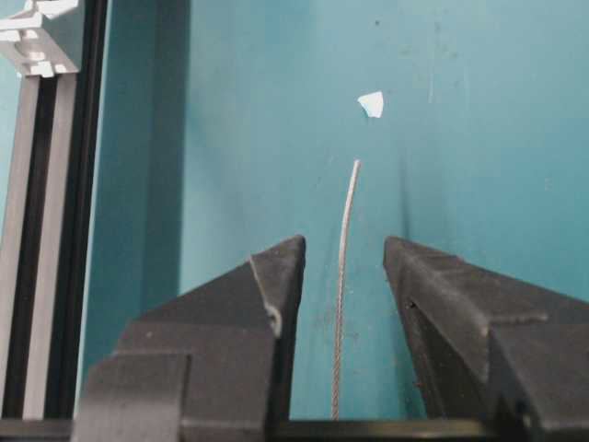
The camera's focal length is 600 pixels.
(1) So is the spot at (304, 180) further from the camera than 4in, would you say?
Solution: yes
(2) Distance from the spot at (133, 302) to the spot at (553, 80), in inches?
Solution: 7.0in
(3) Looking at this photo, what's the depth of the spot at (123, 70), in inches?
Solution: 9.5in
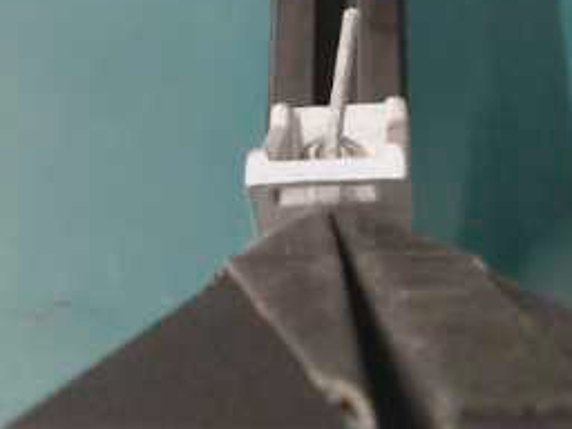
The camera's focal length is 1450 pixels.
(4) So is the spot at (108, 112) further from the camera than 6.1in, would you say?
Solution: yes
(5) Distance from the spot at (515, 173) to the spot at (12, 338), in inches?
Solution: 3.4in
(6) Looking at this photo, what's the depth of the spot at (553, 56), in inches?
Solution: 10.0in
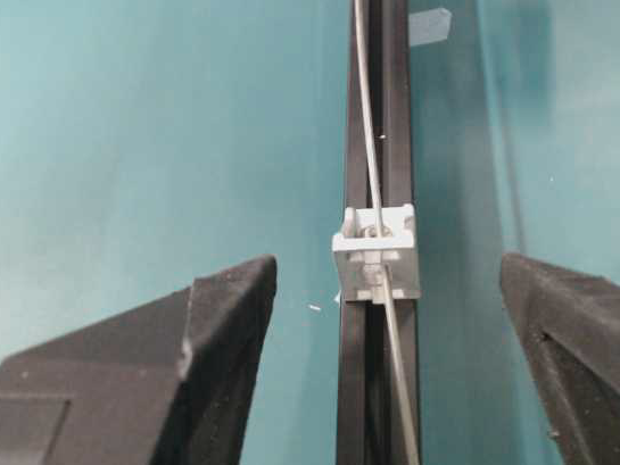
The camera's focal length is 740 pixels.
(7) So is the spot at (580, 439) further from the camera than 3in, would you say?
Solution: yes
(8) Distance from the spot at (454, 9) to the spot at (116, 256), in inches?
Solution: 6.4in
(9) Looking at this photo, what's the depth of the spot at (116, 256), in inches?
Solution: 10.0in
